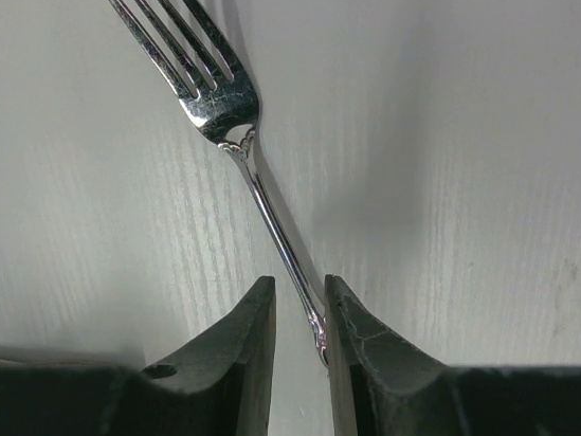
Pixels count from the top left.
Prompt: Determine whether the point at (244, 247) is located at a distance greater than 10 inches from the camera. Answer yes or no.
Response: no

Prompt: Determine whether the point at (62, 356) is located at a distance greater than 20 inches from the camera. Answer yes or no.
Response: no

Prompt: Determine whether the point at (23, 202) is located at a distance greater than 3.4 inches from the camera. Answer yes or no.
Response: yes

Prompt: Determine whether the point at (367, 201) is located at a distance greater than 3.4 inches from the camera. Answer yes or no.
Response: yes

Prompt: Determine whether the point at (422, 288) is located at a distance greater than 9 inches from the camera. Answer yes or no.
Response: no

